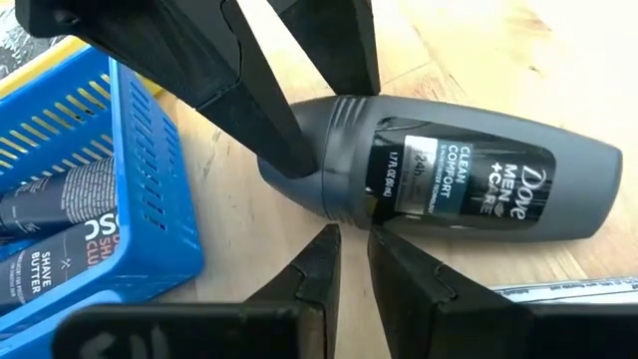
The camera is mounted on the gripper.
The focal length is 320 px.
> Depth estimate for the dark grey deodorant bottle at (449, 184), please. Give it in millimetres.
95 millimetres
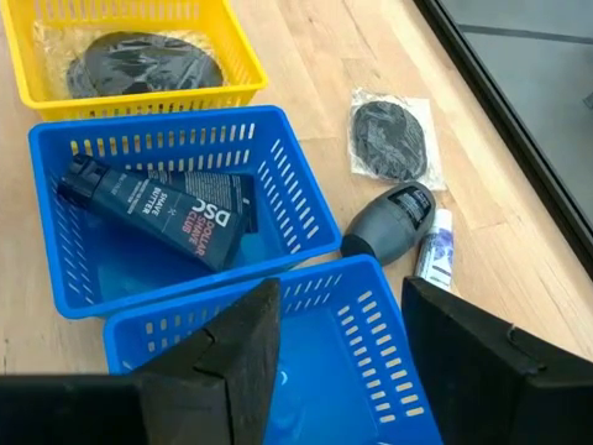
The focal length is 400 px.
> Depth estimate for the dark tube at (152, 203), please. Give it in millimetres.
224 millimetres
